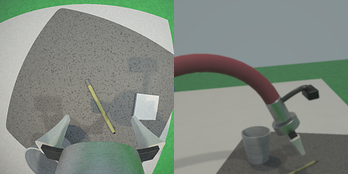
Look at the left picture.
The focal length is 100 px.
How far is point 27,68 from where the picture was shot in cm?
24.9

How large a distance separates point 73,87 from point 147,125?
198mm

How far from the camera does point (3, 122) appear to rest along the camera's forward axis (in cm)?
26.2

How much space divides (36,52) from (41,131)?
0.214 meters

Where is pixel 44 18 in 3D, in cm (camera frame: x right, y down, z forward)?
(-14.9, -21.8, 25.3)

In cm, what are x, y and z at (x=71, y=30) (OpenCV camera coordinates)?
(-4.6, -15.0, 23.4)

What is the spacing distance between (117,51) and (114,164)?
0.219 metres

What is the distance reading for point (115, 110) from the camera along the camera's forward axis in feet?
0.683

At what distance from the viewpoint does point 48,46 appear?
0.791ft

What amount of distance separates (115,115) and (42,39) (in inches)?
11.06

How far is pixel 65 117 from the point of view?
13.4 cm

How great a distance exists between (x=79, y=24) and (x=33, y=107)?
251mm

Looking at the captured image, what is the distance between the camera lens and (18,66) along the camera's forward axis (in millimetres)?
257

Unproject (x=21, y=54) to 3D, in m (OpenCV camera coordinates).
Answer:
(-0.210, -0.096, 0.257)

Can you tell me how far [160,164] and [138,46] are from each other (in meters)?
1.379

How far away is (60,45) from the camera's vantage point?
9.27 inches

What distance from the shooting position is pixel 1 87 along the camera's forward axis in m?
0.268

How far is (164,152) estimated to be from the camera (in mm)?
711
